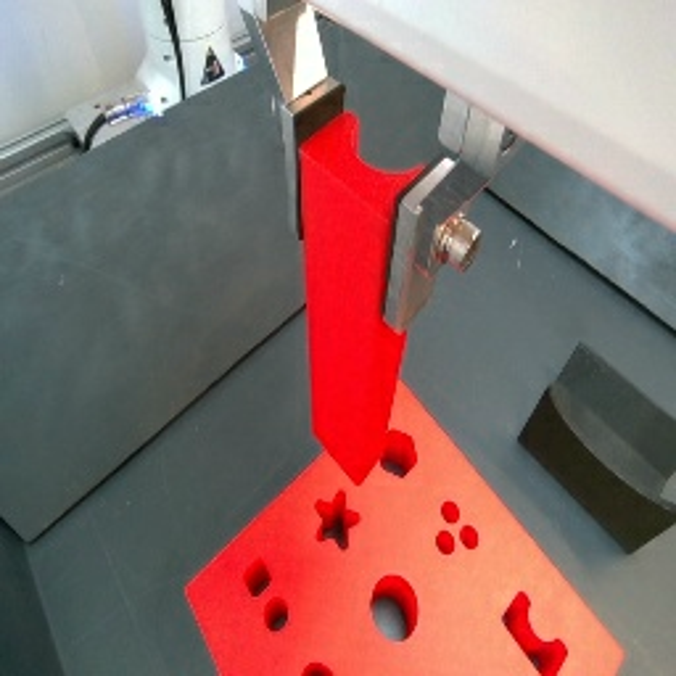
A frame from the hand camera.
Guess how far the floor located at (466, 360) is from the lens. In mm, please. 466 mm.
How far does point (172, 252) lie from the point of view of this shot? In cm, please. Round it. 41 cm.
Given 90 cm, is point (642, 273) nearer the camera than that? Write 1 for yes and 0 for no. 1
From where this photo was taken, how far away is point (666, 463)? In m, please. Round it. 0.39 m.
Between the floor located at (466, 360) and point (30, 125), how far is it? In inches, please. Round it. 30 in.
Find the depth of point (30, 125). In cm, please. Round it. 69 cm.
